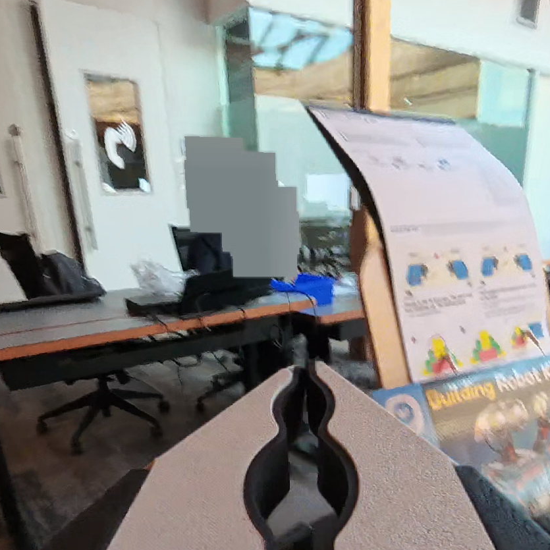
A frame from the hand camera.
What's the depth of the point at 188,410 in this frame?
Measured from the camera, the point at 188,410 is 292.1 centimeters away.
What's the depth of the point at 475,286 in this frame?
Measured from the camera, the point at 475,286 is 68.4 centimeters away.
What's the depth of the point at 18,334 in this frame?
Measured from the camera, the point at 18,334 is 160.0 centimeters away.
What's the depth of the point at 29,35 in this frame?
Measured from the camera, the point at 29,35 is 431.4 centimeters away.
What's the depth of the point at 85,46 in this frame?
Measured from the camera, the point at 85,46 is 449.0 centimeters away.
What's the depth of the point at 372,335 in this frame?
Measured from the camera, the point at 372,335 is 59.0 centimeters away.
